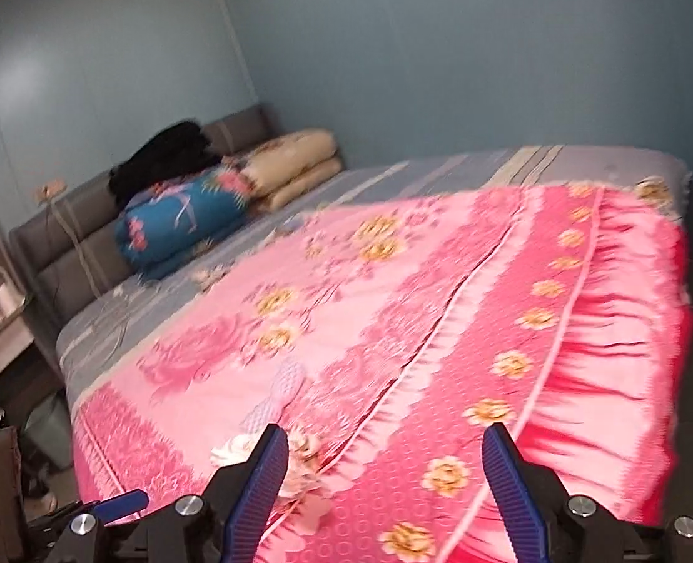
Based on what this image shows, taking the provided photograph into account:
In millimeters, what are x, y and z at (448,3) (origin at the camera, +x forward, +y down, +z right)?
(1329, -1249, 396)

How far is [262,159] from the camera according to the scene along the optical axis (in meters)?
1.881

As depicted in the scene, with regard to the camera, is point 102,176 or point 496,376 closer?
point 496,376

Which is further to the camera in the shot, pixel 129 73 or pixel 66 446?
pixel 129 73

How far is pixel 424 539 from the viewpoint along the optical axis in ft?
0.936

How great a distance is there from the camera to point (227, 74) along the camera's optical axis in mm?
2330

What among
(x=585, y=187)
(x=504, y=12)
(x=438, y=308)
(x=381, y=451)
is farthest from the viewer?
(x=504, y=12)

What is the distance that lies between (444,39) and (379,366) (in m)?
1.574

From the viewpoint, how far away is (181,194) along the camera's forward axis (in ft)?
5.120

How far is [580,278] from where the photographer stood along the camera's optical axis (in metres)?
0.530

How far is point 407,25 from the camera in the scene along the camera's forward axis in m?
1.521

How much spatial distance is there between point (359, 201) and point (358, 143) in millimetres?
827

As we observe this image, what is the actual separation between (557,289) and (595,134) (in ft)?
3.756

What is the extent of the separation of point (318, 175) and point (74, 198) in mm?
1395

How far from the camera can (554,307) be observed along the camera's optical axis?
495 millimetres

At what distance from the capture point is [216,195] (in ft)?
5.395

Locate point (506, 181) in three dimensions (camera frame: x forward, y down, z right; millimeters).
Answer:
(1121, -330, 498)

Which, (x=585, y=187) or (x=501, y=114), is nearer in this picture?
(x=585, y=187)

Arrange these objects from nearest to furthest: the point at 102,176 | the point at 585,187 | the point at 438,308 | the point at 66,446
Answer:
the point at 438,308
the point at 585,187
the point at 66,446
the point at 102,176

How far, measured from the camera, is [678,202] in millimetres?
770

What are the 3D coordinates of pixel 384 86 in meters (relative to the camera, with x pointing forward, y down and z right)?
(1.808, -1.020, 0.173)

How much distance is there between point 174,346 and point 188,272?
66.4 centimetres

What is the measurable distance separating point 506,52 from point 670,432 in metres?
1.547
